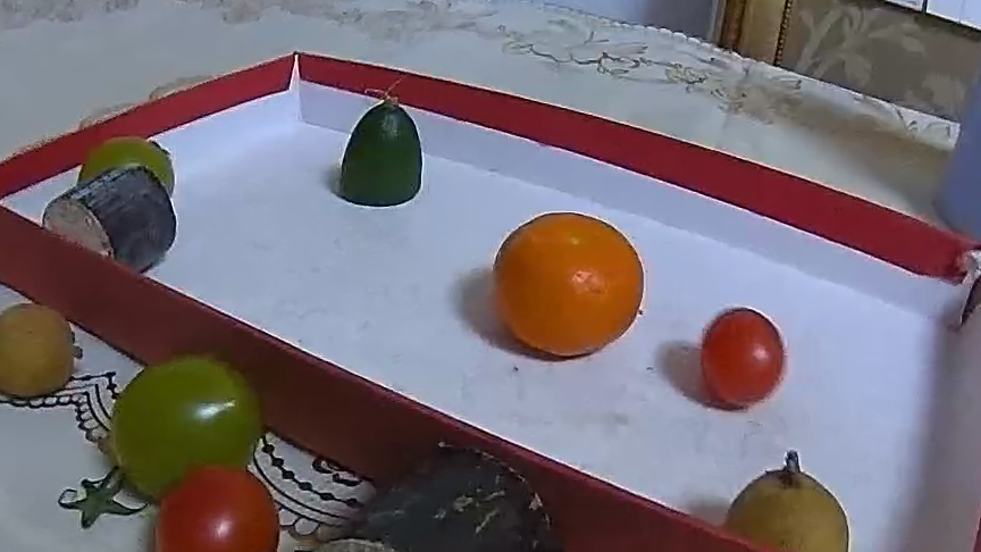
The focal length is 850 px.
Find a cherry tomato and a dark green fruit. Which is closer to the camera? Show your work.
Cherry tomato: pixel (740, 357), depth: about 21.8 cm
Dark green fruit: pixel (379, 158), depth: about 30.6 cm
Compare the depths: 21.8 < 30.6
Closer: cherry tomato
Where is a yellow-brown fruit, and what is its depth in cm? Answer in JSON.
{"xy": [27, 348], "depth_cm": 20.7}
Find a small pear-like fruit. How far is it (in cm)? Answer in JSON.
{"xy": [788, 516], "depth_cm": 16.3}
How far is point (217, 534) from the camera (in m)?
0.157
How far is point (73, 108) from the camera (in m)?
0.411
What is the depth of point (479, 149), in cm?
34.9
